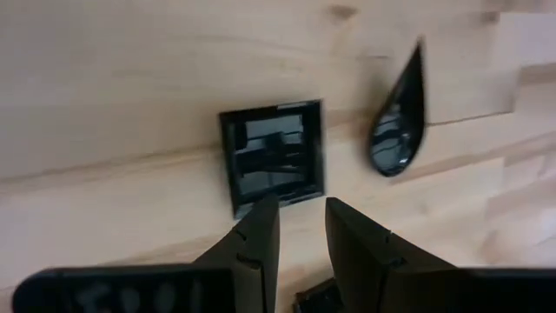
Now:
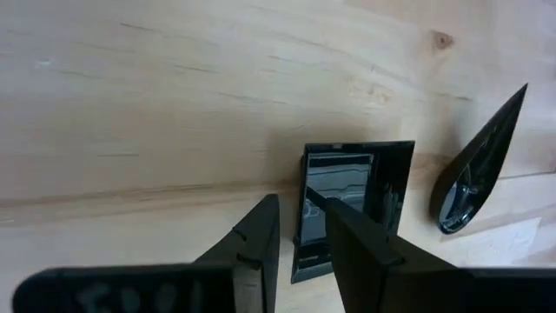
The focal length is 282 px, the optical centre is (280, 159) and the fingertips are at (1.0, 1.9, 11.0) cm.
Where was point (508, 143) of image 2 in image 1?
[422, 93]
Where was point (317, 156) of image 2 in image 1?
[236, 121]
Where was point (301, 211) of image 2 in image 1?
[231, 169]
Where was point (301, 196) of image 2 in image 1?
[228, 157]
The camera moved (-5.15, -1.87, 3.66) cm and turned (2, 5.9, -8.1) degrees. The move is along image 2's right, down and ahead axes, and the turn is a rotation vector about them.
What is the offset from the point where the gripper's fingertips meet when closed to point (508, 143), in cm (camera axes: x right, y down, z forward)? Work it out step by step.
Same point in image 1: (422, 93)
Lens distortion: small
With the camera's turn undone = (422, 93) rotated by (-2, -5.9, 8.1) degrees = (393, 124)
Shift in x = 393 - 508 = -115 px
Pixels from centre = 393 - 280 = 113 px
Depth = (focal length × move right - pixels from centre × move ahead) / shift = (282 × (-5.15) - 113 × 3.66) / (-115) = (-1452.3 - 413.58) / (-115) = -1865.88 / (-115) = 16.2 cm
Right of the camera ≈ 13.3 cm
Down from the camera ≈ -0.9 cm
Offset = (right, down, depth) - fingertips = (13.3, -0.9, 16.2) - (1.0, 1.9, 11.0) = (12.3, -2.8, 5.2) cm
Between the fingers? no
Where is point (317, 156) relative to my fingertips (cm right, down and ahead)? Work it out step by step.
Same point in image 1: (236, 121)
Lens distortion: small
With the camera's turn undone = (236, 121) rotated by (-2, -5.9, 8.1) degrees = (211, 122)
Shift in x = 211 - 317 = -106 px
Pixels from centre = 211 - 280 = -69 px
Depth = (focal length × move right - pixels from centre × move ahead) / shift = (282 × (-5.15) - (-69) × 3.66) / (-106) = (-1452.3 - (-252.54)) / (-106) = -1199.76 / (-106) = 11.3 cm
Right of the camera = (x - centre x) × depth / focal length = (317 - 280) × 11.3 / 282 = 1.5 cm
Down from the camera = (y - centre y) × depth / focal length = (156 - 159) × 11.3 / 282 = -0.1 cm
Offset = (right, down, depth) - fingertips = (1.5, -0.1, 11.3) - (1.0, 1.9, 11.0) = (0.5, -2.0, 0.3) cm
Between the fingers? maybe
